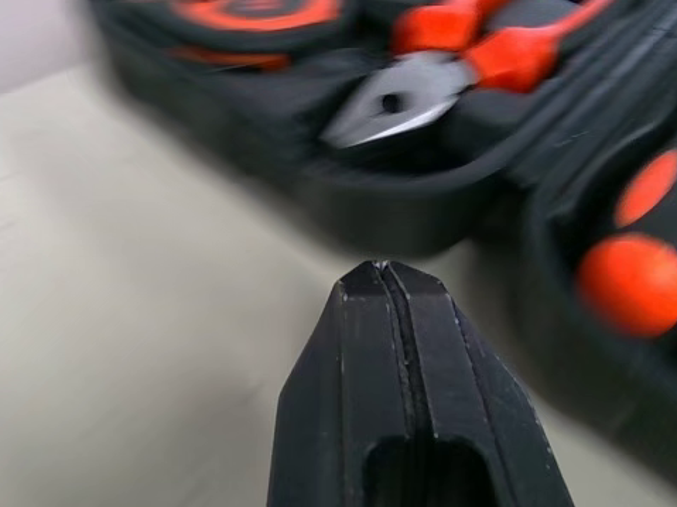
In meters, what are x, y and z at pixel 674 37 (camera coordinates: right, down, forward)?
(0.105, -0.067, 0.173)

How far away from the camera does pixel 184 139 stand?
152 mm

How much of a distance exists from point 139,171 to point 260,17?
61mm

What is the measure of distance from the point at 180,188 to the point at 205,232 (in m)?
0.016

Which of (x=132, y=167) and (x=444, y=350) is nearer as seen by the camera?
(x=444, y=350)

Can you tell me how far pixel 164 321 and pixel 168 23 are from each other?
3.64 inches

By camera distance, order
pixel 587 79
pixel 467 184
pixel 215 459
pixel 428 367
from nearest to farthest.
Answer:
pixel 428 367 → pixel 215 459 → pixel 467 184 → pixel 587 79

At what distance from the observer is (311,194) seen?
12.8 centimetres

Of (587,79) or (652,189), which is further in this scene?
(587,79)

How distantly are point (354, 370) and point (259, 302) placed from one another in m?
0.059

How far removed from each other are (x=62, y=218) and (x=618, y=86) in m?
0.147

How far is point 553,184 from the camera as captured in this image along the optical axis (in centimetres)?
12.4

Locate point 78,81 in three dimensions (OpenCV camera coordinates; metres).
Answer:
(-0.077, -0.051, 0.165)

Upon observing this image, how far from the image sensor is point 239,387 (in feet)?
0.351

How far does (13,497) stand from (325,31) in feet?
0.448

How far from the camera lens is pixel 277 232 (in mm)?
132

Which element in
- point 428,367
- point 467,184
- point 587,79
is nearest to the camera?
point 428,367

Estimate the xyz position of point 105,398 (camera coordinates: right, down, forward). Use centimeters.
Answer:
(-4.4, 2.8, 10.4)

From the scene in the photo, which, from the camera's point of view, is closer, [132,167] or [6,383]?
[6,383]

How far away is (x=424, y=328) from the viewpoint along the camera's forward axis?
0.235ft

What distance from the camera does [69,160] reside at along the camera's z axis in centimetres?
14.3

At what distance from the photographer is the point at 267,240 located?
0.130 metres

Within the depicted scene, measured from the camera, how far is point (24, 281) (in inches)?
4.72
